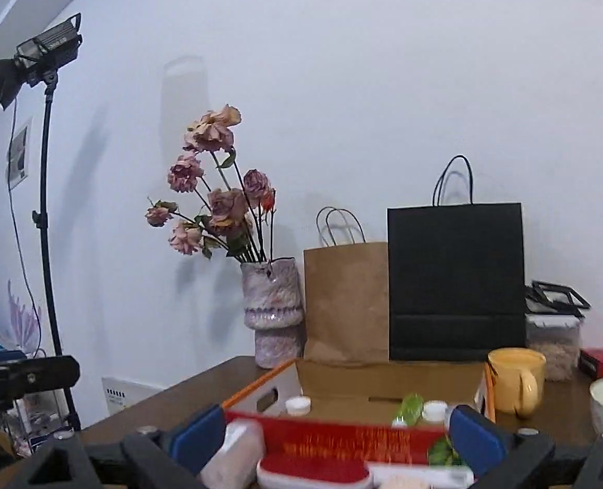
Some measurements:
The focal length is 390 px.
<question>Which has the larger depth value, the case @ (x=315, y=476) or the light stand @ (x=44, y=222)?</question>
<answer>light stand</answer>
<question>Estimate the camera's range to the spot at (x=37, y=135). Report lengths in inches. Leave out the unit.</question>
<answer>64.5</answer>
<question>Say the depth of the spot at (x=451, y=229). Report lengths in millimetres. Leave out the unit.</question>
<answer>658</answer>
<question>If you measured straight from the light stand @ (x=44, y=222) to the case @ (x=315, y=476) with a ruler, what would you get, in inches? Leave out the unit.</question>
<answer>38.4</answer>
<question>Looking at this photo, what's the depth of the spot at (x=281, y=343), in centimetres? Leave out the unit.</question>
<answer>83.6</answer>
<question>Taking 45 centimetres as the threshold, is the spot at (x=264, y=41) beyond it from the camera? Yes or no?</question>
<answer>Yes.</answer>
